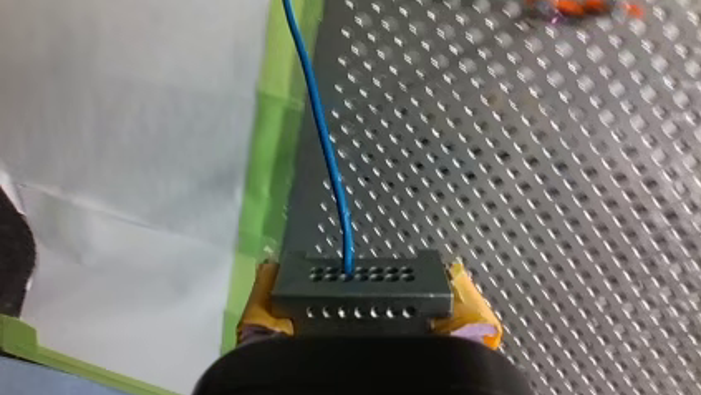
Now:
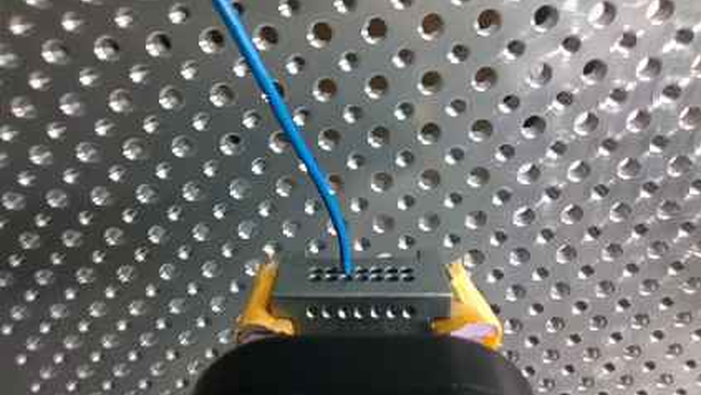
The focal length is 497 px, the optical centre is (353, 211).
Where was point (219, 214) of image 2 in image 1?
hidden
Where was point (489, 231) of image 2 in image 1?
[594, 358]
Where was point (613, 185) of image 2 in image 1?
[669, 355]
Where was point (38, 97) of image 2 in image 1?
[390, 228]
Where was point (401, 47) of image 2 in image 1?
[576, 258]
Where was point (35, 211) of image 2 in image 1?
hidden
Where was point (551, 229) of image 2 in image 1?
[629, 368]
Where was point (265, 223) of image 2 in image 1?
hidden
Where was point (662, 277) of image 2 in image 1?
out of view
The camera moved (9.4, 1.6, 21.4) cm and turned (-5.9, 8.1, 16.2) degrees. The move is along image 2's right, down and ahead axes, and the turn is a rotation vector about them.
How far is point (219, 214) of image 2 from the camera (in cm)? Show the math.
Same point in image 1: hidden, so can't triangulate
Depth by eye ≈ 22.1 cm
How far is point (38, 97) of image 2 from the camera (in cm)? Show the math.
Same point in image 1: (390, 228)
Lens distortion: small
Corrected for the turn = (390, 228) rotated by (5.9, -8.1, -16.2) degrees = (317, 176)
Disparity in x = 317 − 38 = 279 px
Pixels from centre = 317 − 353 = -36 px
Depth = (focal length × move right − pixels from centre × move ahead) / disparity = (497 × 9.4 − (-36) × 21.4) / 279 = (4671.8 − (-770.4)) / 279 = 5442.2 / 279 = 19.5 cm
